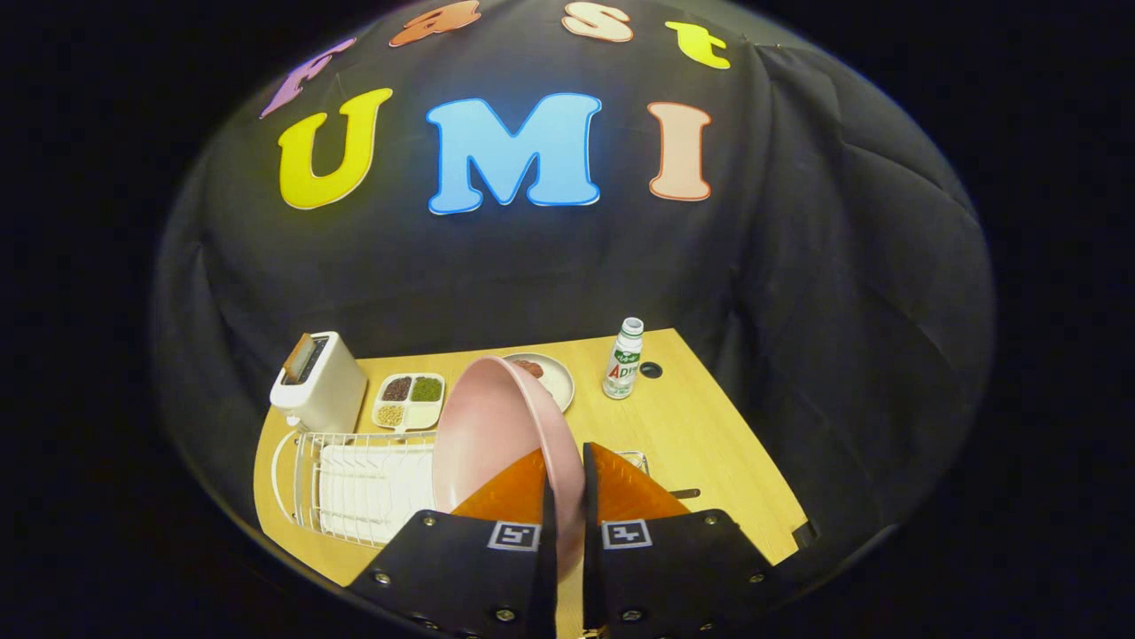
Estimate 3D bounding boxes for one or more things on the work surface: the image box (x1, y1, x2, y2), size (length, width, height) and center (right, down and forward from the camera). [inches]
1. white bottle: [602, 317, 644, 399]; [2.0, 1.6, 7.9]; [3.9, 3.9, 20.8] in

